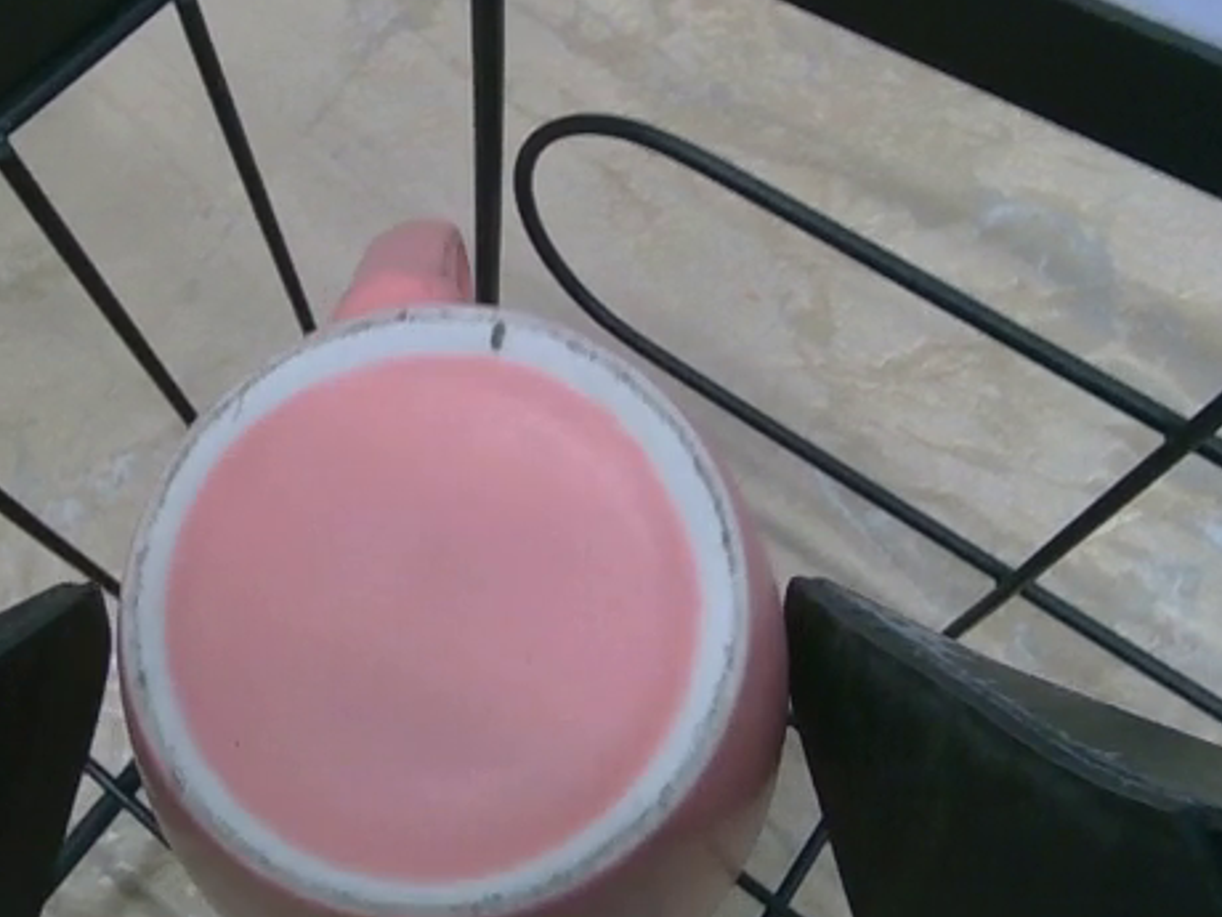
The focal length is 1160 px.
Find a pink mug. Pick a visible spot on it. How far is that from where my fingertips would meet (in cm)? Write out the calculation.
Where the fingertips would meet: pixel (437, 597), depth: about 14.6 cm
Pink mug: pixel (455, 668), depth: about 9.8 cm
Forward = object depth - fingertip depth = 9.8 - 14.6 = -4.8 cm
Right of the fingertips: about 0.2 cm
Down from the fingertips: about -0.6 cm
Total distance = sqrt(forward^2 + right^2 + down^2) = sqrt((-4.8)^2 + 0.2^2 + (-0.6)^2) = 4.8 cm
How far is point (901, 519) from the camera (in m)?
0.228
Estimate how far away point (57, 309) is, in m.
0.272
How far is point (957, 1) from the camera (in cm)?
10.7
